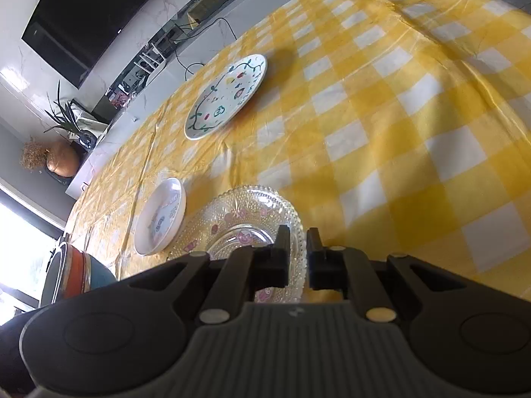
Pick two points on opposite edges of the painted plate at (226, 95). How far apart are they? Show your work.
Physical size ≈ 14.4 cm
Edges: (185, 136), (265, 56)
Size in pixels = sqrt((265 - 185)^2 + (136 - 56)^2) = 113 px
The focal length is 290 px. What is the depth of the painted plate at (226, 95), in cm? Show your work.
Distance from the camera = focal length * physical size / size in pixels = 290 * 14.4 / 113 = 37.0 cm
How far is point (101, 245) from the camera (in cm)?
39.4
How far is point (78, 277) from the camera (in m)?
0.191
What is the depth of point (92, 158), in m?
1.825
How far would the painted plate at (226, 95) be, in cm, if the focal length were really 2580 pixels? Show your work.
Distance from the camera = focal length * physical size / size in pixels = 2580 * 14.4 / 113 = 328.8 cm
